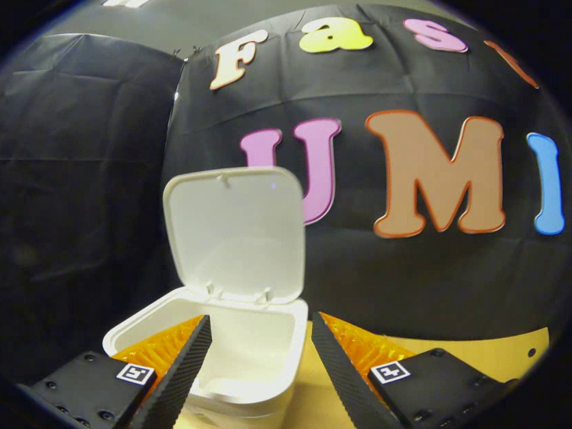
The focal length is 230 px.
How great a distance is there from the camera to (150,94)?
811 millimetres

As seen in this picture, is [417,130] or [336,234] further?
[336,234]

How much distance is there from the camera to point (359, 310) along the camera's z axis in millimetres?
579

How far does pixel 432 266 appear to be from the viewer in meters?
0.465

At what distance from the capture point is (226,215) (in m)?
0.264

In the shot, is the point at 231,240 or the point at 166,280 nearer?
the point at 231,240

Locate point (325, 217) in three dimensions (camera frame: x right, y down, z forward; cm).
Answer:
(10.4, 0.6, 58.9)

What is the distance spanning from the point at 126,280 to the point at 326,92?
43.33 inches

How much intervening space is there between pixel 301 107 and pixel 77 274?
1030 millimetres

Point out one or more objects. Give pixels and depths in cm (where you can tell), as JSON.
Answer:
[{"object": "table", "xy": [484, 354]}, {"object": "lid", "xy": [236, 231], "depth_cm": 26.8}]

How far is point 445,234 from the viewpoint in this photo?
17.30 inches

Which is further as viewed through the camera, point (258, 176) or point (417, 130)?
point (417, 130)

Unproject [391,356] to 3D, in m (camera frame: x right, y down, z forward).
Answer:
(0.055, 0.075, 0.081)

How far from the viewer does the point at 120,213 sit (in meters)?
0.763

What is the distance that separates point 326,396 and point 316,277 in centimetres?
38.1

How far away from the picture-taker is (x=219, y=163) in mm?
751

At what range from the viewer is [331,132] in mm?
540

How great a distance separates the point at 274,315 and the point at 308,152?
1.535 feet
